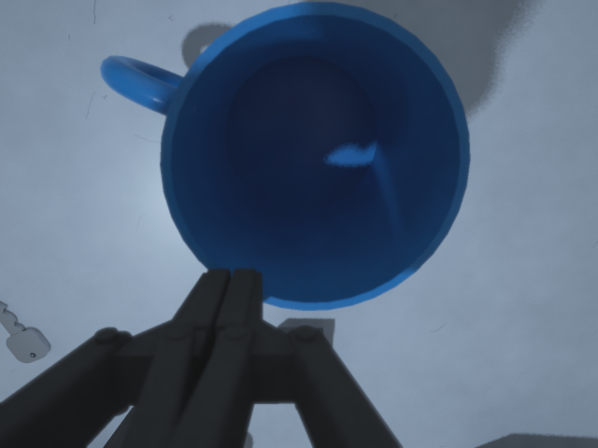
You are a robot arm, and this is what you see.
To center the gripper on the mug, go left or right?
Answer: Right
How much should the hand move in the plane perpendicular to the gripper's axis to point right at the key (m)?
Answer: Left 0.157 m and down 0.091 m
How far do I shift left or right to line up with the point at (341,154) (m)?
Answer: Right 0.048 m
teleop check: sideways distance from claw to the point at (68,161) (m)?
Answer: Left 0.108 m
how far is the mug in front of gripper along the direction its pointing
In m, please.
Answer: ~0.110 m
